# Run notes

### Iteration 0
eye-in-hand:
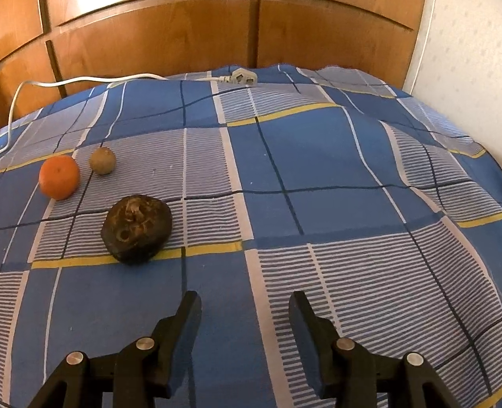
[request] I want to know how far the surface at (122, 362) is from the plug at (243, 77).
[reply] ~34.5cm
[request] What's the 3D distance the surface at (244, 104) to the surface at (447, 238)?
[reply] ~23.9cm

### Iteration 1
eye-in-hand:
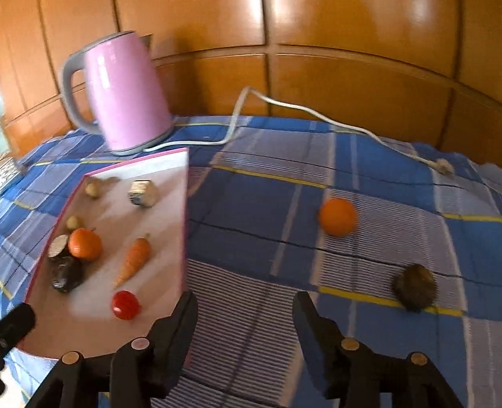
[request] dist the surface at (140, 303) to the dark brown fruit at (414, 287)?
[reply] ~24.4cm
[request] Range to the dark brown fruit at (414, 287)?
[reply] ~16.9cm
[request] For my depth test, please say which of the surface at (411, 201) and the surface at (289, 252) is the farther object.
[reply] the surface at (411, 201)

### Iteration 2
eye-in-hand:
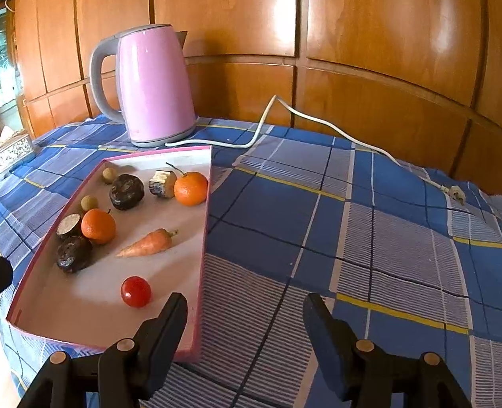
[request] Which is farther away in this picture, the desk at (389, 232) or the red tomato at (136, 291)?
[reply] the desk
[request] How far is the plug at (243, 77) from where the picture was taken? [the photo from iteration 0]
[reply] ~31.3cm
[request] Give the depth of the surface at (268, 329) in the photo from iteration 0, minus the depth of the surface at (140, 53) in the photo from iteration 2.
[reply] -22.6cm
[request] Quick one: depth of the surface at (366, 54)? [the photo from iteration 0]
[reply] ~41.4cm
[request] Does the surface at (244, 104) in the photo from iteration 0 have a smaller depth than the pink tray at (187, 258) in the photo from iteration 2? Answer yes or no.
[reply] no
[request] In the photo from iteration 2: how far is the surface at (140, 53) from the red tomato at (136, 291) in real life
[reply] ~39.2cm
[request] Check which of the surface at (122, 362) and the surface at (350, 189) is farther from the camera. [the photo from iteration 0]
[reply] the surface at (350, 189)
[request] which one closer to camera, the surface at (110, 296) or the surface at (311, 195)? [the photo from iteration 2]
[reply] the surface at (110, 296)
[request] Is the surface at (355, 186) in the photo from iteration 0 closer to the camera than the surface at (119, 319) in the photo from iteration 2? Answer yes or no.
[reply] no
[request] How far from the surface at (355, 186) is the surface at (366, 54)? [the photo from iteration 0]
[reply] ~41.5cm
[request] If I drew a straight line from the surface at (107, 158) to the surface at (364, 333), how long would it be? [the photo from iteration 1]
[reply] ~51.5cm
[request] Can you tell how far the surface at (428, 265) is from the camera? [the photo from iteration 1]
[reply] ~20.7cm
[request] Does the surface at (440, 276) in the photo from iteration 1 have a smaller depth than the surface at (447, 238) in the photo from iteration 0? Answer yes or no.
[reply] no
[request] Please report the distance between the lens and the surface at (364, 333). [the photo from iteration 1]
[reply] ~16.3cm
